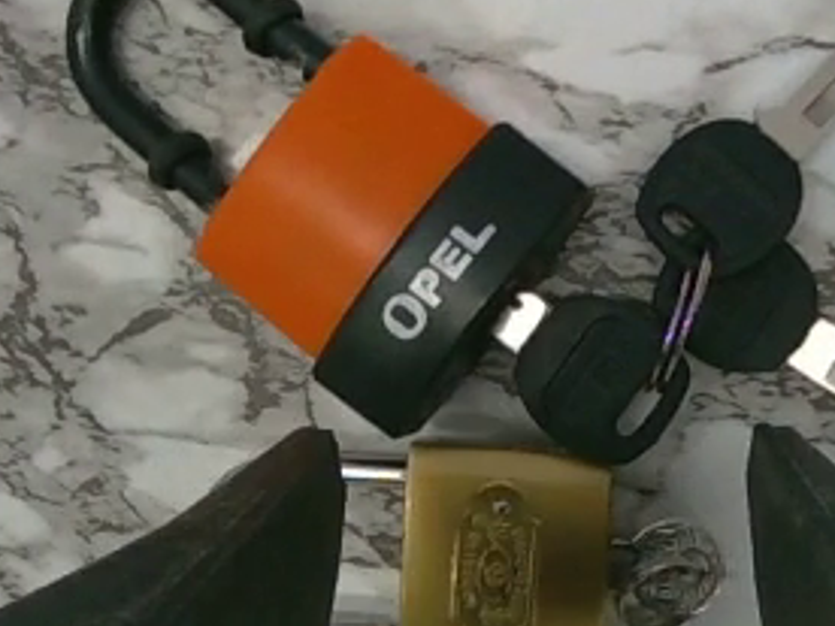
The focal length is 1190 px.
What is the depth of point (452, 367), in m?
0.168
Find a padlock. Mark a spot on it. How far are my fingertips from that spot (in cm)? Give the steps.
Where the fingertips would meet: at (543, 460), depth ≈ 14.9 cm
Padlock: at (385, 219), depth ≈ 16.5 cm
Ahead = object depth − fingertip depth = 16.5 − 14.9 = 1.6 cm
Right of the fingertips ≈ -2.3 cm
Down from the fingertips ≈ -3.1 cm
Total distance = √(ahead² + right² + down²) = √(1.6² + (-2.3)² + (-3.1)²) = 4.2 cm
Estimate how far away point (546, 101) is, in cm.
18.6
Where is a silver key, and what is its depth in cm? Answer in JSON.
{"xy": [797, 122], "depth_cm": 18.2}
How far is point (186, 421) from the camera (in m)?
0.191
